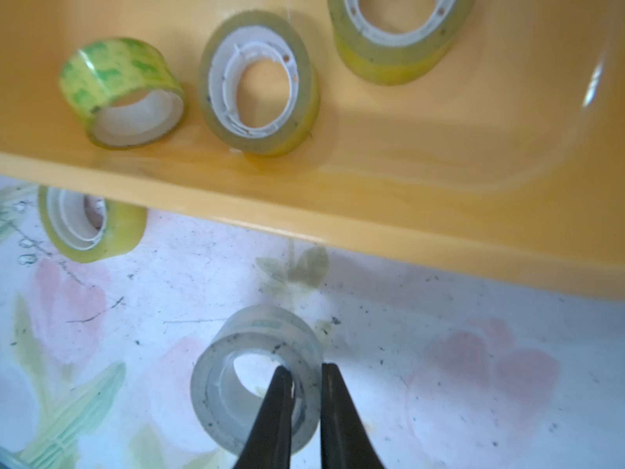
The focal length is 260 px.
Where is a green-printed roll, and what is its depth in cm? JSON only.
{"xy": [118, 72], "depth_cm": 9.0}
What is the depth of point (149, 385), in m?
0.150
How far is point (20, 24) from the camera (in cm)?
11.3
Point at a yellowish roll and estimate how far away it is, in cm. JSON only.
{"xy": [389, 59], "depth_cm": 8.7}
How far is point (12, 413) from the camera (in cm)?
17.8
